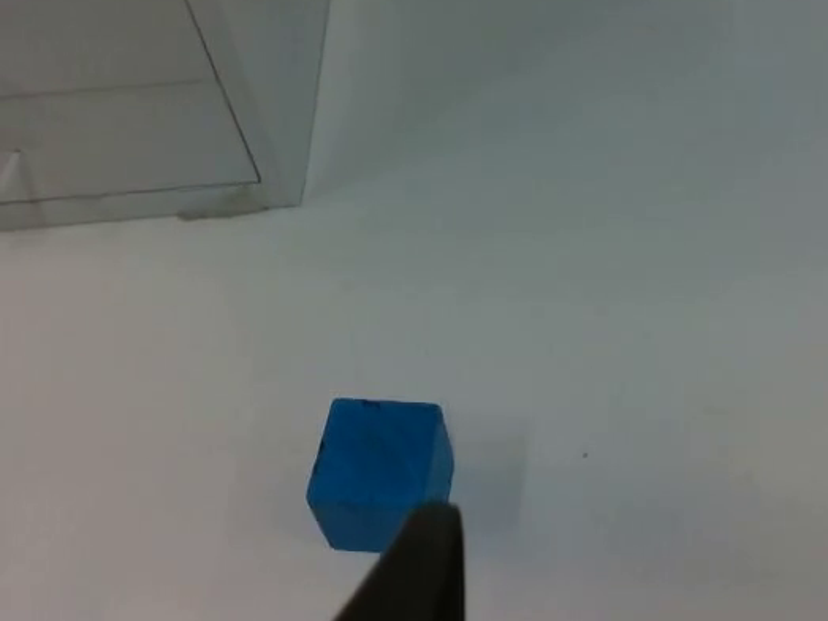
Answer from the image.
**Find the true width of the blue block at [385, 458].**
63mm

